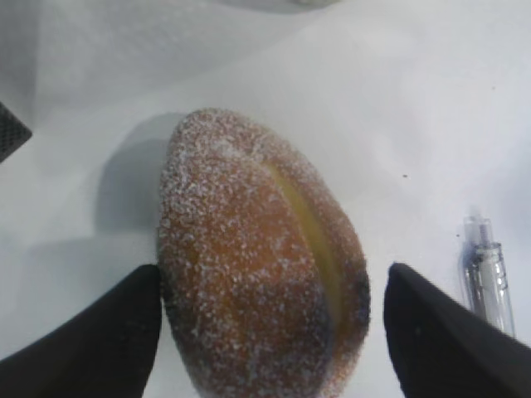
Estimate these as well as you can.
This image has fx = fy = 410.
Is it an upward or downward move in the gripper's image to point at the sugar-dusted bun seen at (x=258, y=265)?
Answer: up
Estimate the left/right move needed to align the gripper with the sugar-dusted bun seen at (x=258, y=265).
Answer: 0.4 cm to the left
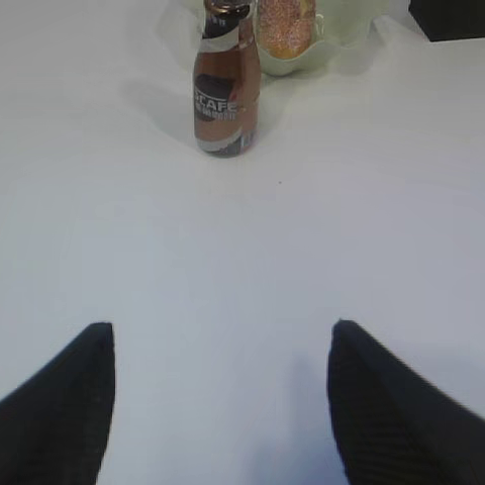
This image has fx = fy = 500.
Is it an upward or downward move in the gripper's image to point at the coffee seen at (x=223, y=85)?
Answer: up
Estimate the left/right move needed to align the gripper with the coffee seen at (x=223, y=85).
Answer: 0.5 cm to the right
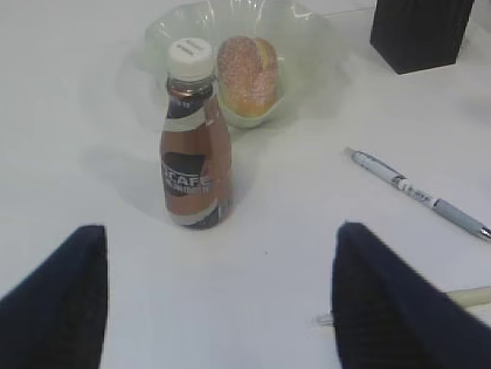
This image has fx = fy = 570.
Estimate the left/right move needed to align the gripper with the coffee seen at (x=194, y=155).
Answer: 1.6 cm to the left
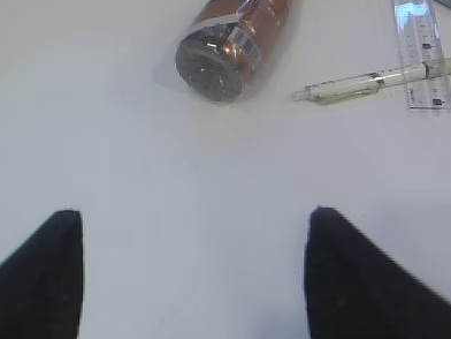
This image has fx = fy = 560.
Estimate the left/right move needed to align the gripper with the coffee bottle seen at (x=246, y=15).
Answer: 3.8 cm to the right
